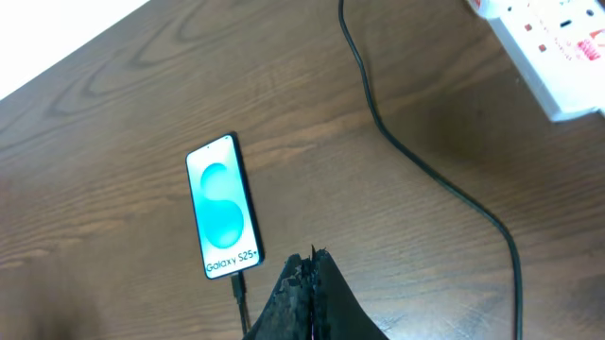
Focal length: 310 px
- Depth estimate for the phone, please. Report lengths in mm. Reply in plain English.
- About 352 millimetres.
- Quick question, how long is the phone in mm? Reply in plain English.
- Probably 156 millimetres.
